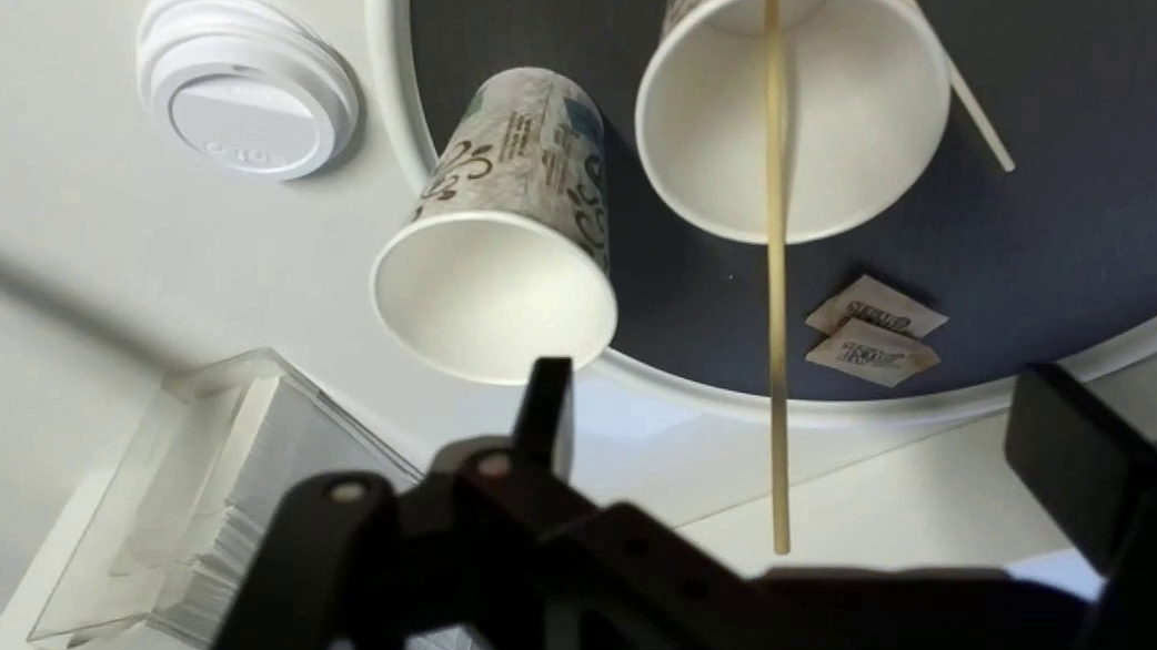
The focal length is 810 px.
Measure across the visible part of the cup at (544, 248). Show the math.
Actual size ≈ 7.5 cm
Edges: (429, 180), (611, 288)
Size in pixels = √((611 − 429)² + (288 − 180)²) = 212 px
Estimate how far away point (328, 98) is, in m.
0.364
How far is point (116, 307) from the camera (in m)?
0.499
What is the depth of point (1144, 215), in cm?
39.4
